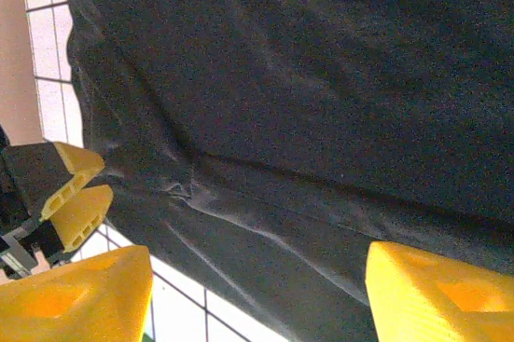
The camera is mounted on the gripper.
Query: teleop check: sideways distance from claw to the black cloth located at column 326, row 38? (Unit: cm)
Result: right: 4.1 cm
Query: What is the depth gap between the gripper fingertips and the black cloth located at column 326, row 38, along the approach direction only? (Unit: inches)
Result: approx. 5.7 in
